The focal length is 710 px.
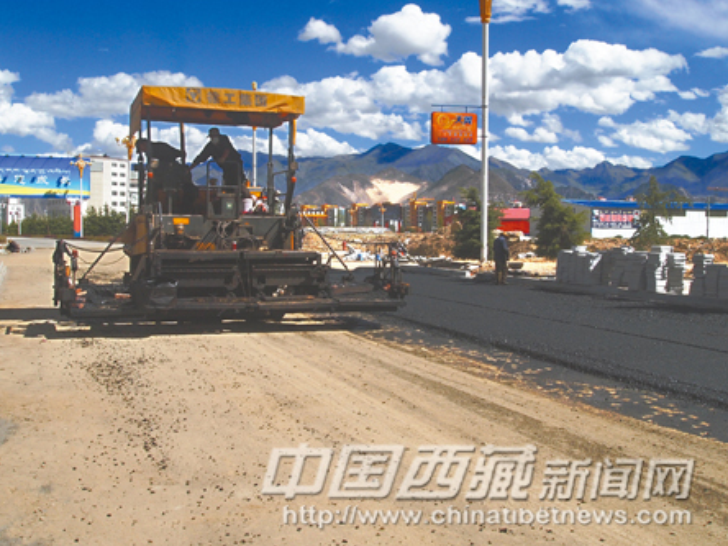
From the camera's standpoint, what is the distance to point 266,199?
10560mm

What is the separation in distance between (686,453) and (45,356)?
6905mm

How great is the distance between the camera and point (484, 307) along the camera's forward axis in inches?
549

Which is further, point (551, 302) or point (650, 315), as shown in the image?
point (551, 302)

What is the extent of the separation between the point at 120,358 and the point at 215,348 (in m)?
1.15

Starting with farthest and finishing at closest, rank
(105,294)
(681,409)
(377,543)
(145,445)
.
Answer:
(105,294) → (681,409) → (145,445) → (377,543)

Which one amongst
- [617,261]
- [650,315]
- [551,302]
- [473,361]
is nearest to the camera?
[473,361]

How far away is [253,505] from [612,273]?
16425mm

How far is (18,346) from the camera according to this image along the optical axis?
9022 millimetres

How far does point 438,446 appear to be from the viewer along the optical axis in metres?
4.99

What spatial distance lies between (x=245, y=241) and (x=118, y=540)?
264 inches

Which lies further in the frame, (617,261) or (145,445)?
(617,261)

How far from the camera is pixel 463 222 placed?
35.9m

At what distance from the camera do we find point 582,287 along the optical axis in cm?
1917

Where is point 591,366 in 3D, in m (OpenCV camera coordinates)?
(2.53, 1.04, 7.96)

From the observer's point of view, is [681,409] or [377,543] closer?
[377,543]

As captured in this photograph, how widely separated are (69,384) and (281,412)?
242 cm

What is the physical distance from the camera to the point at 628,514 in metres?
3.98

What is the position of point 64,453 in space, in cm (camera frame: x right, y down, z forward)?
(-204, 123, 488)

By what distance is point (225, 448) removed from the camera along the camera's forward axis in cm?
497

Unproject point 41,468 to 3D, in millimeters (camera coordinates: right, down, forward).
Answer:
(-2074, 1254, 4597)

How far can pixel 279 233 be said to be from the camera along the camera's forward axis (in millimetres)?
10361

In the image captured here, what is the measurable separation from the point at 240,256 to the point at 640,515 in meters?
6.80
